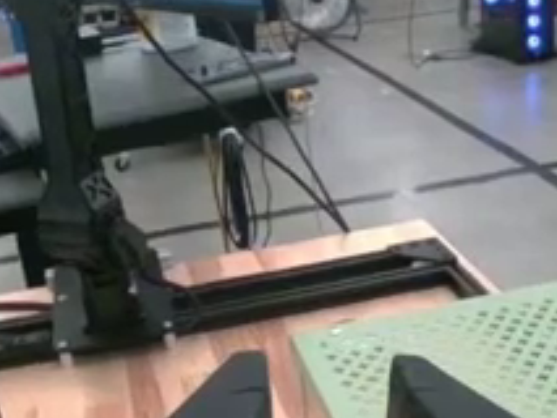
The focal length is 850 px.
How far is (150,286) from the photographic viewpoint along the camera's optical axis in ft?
2.910

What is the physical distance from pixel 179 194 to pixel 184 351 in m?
2.733

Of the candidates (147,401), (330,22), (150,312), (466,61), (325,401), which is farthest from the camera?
(330,22)

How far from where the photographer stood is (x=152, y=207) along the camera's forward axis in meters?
3.462

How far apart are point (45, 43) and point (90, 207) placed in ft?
0.522

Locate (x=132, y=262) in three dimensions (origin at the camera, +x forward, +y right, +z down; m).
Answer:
(0.859, -0.150, 0.055)

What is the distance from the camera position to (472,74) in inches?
193.24

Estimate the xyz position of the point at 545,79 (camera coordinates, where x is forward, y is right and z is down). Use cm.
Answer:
(466.9, 143.4, -69.5)

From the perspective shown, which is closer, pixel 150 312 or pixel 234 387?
pixel 234 387

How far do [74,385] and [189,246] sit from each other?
225.9 centimetres

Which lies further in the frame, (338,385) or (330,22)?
(330,22)

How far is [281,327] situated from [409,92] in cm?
396.3

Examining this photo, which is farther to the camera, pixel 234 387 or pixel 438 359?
pixel 438 359

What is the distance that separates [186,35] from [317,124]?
9.282ft

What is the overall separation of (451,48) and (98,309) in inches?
190.62

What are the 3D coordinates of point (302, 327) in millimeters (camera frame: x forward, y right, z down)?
(872, 23, 123)

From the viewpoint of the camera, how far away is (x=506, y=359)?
0.519m

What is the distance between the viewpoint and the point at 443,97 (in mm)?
4536

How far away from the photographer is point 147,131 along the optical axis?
3.923ft

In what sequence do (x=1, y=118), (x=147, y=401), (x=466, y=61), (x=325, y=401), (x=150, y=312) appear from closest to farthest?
1. (x=325, y=401)
2. (x=147, y=401)
3. (x=150, y=312)
4. (x=1, y=118)
5. (x=466, y=61)

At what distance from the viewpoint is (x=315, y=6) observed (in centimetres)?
571.5

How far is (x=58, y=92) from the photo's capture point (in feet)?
2.513

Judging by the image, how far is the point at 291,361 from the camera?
816mm
